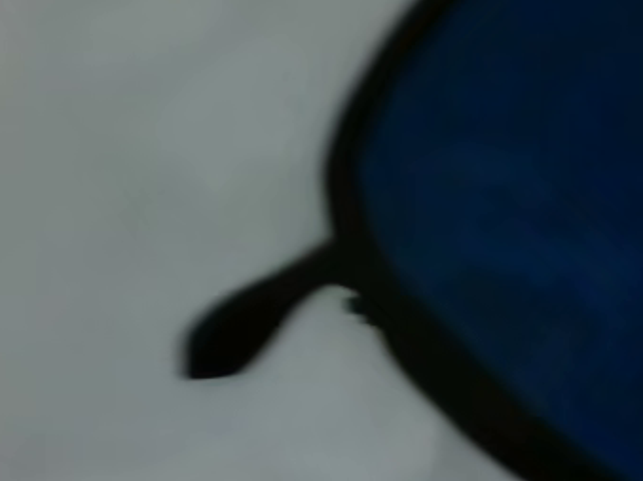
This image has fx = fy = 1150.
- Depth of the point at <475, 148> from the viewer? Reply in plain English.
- The camera is separated from the point at <475, 148> by 25.0 centimeters.
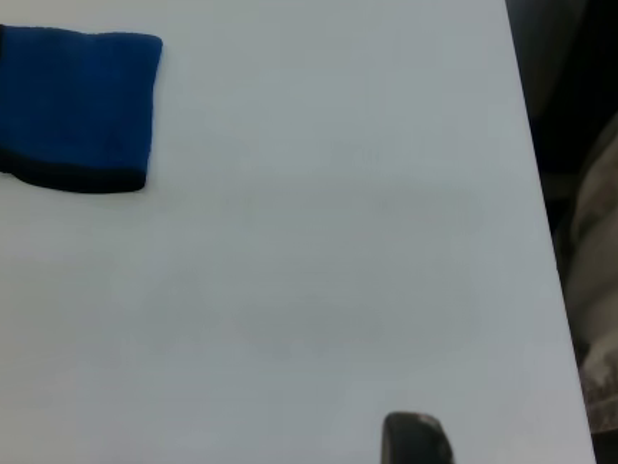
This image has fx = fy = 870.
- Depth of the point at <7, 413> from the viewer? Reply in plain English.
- The camera is separated from the point at <7, 413> by 45.9 centimeters.
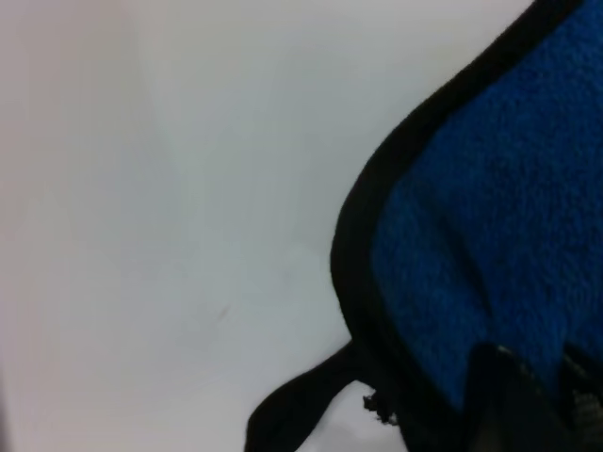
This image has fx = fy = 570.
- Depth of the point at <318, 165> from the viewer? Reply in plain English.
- The camera is separated from the point at <318, 165> by 16.3 centimeters.
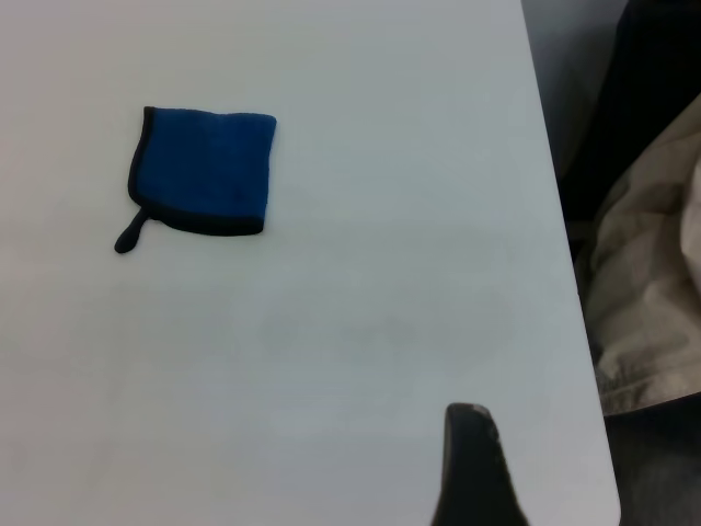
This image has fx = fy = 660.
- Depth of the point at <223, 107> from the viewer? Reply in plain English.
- The camera is separated from the point at <223, 107> by 60.5 centimeters.
